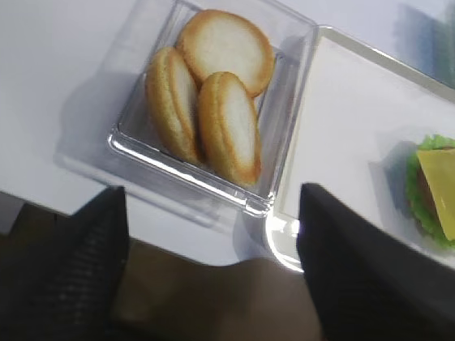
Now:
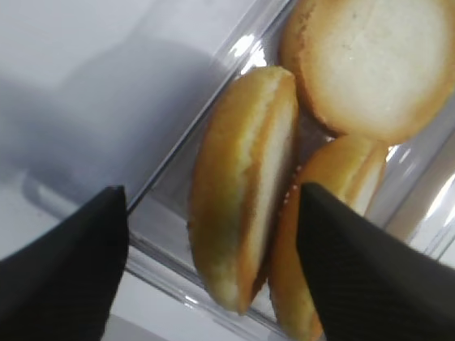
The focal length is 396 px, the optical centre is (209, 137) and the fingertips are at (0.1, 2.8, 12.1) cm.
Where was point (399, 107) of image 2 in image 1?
[247, 75]
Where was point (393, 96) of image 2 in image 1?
[242, 71]
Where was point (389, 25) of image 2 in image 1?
[225, 40]
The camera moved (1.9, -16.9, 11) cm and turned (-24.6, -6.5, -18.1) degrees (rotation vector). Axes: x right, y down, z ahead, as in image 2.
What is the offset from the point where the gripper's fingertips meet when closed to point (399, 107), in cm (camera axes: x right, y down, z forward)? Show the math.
Match in image 1: (247, 75)
Lens distortion: small
With the camera's turn undone = (247, 75) rotated by (24.6, 6.5, 18.1) degrees = (355, -98)
Disparity in y = -98 - 107 = -205 px
Pixels from centre = -98 - 137 = -235 px
Depth = (focal length * move down - pixels from centre * move ahead) / disparity = (396 * (-16.9) - (-235) * 11) / (-205) = (-6692.4 - (-2585)) / (-205) = -4107.4 / (-205) = 20.0 cm
Right of the camera = (x - centre x) * depth / focal length = (399 - 209) * 20.0 / 396 = 9.6 cm
Down from the camera = (y - centre y) * depth / focal length = (107 - 137) * 20.0 / 396 = -1.5 cm
Offset = (right, down, depth) - fingertips = (9.6, -1.5, 20.0) - (0.1, 2.8, 12.1) = (9.5, -4.3, 7.9) cm
If I closed now, would that point be between the fingertips? no
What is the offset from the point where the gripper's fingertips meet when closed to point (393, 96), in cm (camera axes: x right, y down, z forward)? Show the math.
Match in image 1: (242, 71)
Lens distortion: small
With the camera's turn undone = (242, 71) rotated by (24.6, 6.5, 18.1) degrees = (352, -105)
Disparity in y = -105 - 96 = -201 px
Pixels from centre = -105 - 137 = -242 px
Depth = (focal length * move down - pixels from centre * move ahead) / disparity = (396 * (-16.9) - (-242) * 11) / (-201) = (-6692.4 - (-2662)) / (-201) = -4030.4 / (-201) = 20.1 cm
Right of the camera = (x - centre x) * depth / focal length = (393 - 209) * 20.1 / 396 = 9.3 cm
Down from the camera = (y - centre y) * depth / focal length = (96 - 137) * 20.1 / 396 = -2.1 cm
Offset = (right, down, depth) - fingertips = (9.3, -2.1, 20.1) - (0.1, 2.8, 12.1) = (9.2, -4.9, 8.0) cm
If I closed now, would that point be between the fingertips? no
